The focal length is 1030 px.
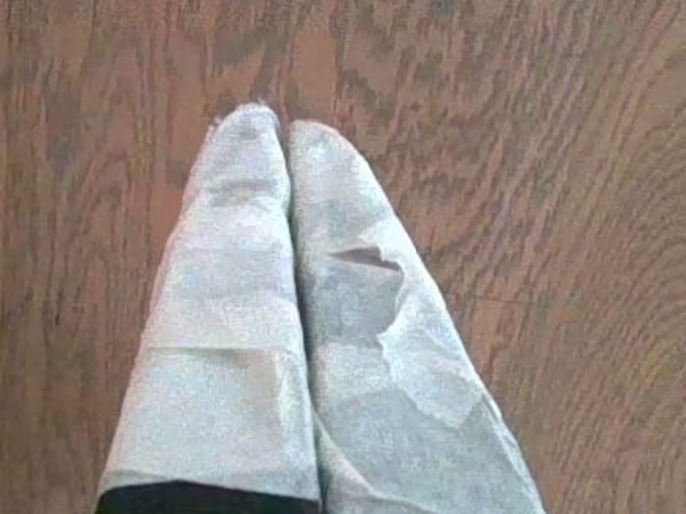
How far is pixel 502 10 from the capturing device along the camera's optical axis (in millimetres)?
537

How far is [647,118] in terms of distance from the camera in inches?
21.92

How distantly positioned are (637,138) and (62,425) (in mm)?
336

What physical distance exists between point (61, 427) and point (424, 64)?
0.881 feet

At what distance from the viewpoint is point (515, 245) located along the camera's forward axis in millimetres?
556

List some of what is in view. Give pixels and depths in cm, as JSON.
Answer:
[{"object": "brown wooden floor", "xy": [593, 262], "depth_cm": 56.4}]

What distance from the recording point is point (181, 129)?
51.9 cm

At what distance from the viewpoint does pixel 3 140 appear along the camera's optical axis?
1.668 ft

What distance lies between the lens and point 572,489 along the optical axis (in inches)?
22.86

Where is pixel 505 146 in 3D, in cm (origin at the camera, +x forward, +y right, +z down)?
(54.7, 8.2, -5.7)

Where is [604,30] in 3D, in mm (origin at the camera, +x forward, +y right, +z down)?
(546, 132, -117)

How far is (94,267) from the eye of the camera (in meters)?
0.524

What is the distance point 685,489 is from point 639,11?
0.257 m

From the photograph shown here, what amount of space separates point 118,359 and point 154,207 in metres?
0.082

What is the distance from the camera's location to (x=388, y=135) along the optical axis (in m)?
0.537
